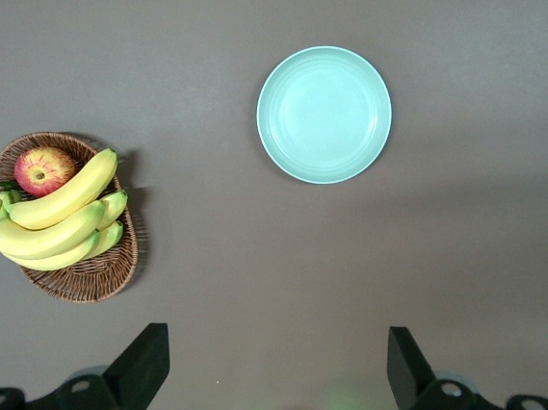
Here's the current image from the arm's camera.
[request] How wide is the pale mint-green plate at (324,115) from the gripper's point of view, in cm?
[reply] 19.9 centimeters
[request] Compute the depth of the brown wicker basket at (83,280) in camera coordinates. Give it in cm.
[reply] 62.0 centimeters
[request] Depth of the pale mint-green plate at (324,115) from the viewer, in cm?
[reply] 57.0 centimeters
